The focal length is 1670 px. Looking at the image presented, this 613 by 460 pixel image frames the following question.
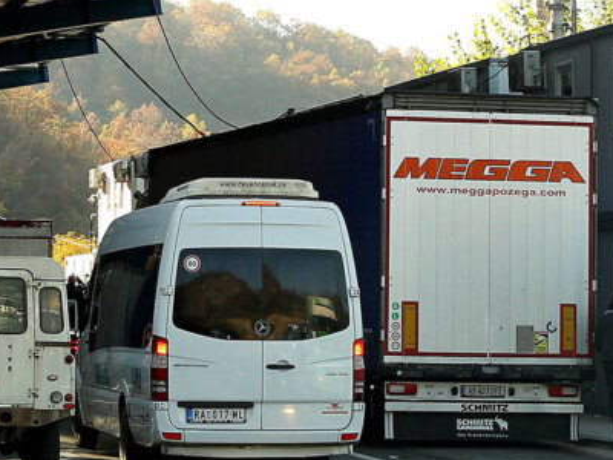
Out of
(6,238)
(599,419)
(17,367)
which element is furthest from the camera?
(6,238)

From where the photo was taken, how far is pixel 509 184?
19841 mm

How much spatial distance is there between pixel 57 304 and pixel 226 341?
167cm

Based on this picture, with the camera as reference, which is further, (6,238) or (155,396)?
(6,238)

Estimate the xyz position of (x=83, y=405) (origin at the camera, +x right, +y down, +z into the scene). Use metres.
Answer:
(-2.63, 2.08, 19.59)

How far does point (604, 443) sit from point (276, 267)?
6.86 meters

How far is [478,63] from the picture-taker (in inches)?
1172

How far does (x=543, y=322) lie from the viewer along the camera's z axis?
19800mm

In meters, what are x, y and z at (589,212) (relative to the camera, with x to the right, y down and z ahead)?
(3.33, -0.21, 20.14)

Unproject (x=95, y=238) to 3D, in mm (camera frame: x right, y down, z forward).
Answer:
(-5726, 234, 45080)

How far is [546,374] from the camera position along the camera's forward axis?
776 inches

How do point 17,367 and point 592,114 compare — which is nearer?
point 17,367

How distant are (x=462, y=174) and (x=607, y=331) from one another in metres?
3.09

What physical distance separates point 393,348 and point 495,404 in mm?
1392

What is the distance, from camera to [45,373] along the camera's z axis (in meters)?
15.7

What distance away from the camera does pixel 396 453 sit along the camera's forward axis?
65.1ft

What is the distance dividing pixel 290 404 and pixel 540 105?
227 inches

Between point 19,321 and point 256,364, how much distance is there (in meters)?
2.30

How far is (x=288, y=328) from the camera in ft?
53.1

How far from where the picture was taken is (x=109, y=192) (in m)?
36.1

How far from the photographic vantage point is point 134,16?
125 ft

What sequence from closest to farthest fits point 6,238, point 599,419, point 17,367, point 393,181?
point 17,367, point 393,181, point 599,419, point 6,238

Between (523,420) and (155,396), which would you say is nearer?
(155,396)
